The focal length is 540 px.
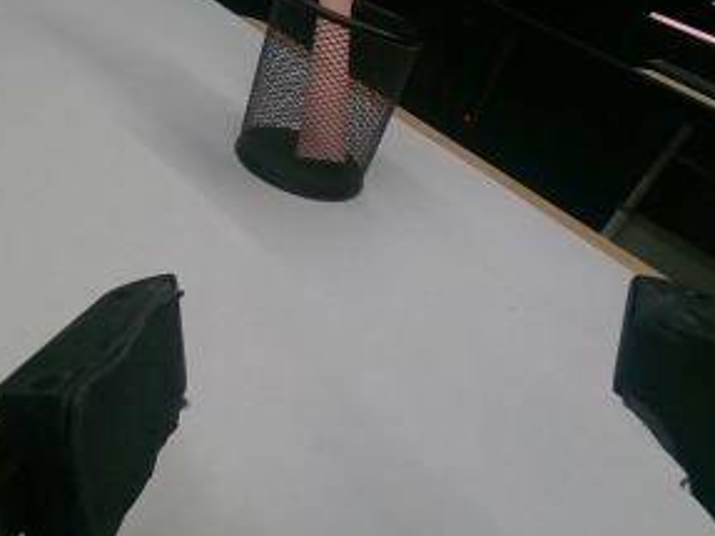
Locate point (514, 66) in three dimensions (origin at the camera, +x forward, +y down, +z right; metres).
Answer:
(1.803, -0.673, 0.523)

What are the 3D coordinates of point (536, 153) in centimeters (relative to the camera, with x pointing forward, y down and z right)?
(175.8, -37.2, 58.1)

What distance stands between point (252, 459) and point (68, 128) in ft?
0.691

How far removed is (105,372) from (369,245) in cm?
23.4

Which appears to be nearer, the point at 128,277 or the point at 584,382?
the point at 128,277

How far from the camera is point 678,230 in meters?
1.559

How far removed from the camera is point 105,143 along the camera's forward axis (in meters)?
0.280

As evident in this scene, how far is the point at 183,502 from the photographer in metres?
0.146

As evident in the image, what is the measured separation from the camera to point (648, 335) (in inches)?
3.38

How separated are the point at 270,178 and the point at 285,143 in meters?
0.022

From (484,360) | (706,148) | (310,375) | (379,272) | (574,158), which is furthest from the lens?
(574,158)

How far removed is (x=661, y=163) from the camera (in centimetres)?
147.1

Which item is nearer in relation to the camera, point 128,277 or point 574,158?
point 128,277

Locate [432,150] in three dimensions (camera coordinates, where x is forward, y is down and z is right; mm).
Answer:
(463, -100, 64)

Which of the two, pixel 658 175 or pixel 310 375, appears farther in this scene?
pixel 658 175

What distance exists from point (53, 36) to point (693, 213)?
164.4 cm

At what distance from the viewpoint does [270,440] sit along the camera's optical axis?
17.2 cm

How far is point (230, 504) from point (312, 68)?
0.207 metres

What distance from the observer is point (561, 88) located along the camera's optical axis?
66.23 inches

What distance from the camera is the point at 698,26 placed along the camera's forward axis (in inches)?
54.31

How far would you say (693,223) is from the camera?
153.5 cm

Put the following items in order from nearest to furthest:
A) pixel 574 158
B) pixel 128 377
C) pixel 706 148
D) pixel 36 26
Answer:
pixel 128 377 < pixel 36 26 < pixel 706 148 < pixel 574 158

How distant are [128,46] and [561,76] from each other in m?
1.572
